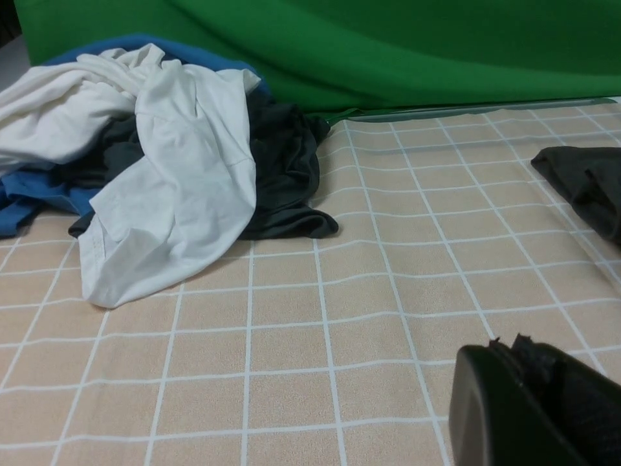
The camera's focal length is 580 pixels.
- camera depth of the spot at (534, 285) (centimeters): 38.0
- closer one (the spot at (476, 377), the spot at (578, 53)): spot at (476, 377)
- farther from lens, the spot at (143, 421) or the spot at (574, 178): spot at (574, 178)
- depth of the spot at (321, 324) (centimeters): 35.7
